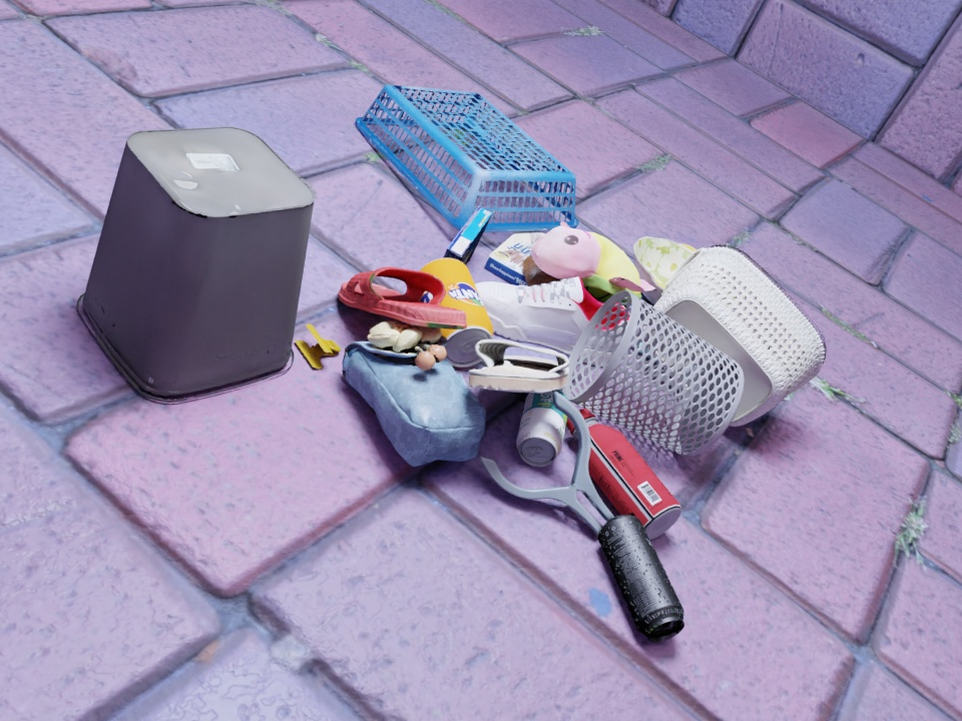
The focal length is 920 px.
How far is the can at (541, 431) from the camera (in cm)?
111.4
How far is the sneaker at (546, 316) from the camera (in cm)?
128.2
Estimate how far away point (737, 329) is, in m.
1.229
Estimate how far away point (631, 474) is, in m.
1.070
